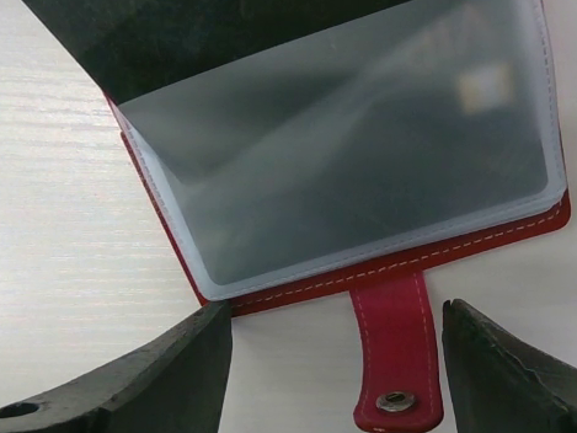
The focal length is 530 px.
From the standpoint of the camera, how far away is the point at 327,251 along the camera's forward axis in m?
0.13

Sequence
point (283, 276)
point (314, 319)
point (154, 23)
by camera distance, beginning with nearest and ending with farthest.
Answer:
point (154, 23)
point (283, 276)
point (314, 319)

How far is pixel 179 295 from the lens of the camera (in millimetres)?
154

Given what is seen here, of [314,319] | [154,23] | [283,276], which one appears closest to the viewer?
[154,23]

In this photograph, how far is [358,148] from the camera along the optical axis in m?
0.12

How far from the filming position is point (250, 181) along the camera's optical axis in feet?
0.41

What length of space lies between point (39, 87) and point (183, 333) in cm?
7.1

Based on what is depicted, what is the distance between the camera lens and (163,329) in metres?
0.16

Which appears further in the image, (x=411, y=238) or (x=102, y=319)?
(x=102, y=319)

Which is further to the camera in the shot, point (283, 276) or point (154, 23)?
point (283, 276)

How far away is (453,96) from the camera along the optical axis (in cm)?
11.5

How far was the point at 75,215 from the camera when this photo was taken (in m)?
0.15

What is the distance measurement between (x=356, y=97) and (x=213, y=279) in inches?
2.22

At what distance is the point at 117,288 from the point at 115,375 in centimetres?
6.5

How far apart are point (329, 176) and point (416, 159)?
2.0cm

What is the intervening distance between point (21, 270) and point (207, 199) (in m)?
0.06

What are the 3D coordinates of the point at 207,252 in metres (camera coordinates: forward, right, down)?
(0.132, -0.019, 0.009)

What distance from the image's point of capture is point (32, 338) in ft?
0.53

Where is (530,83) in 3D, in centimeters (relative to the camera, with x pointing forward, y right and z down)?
(11.3, 5.3, -2.9)

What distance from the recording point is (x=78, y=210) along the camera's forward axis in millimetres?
147

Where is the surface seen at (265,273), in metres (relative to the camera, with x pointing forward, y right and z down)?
(0.133, -0.006, 0.014)

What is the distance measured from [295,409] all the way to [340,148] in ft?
0.29

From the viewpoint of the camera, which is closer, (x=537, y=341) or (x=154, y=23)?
(x=154, y=23)
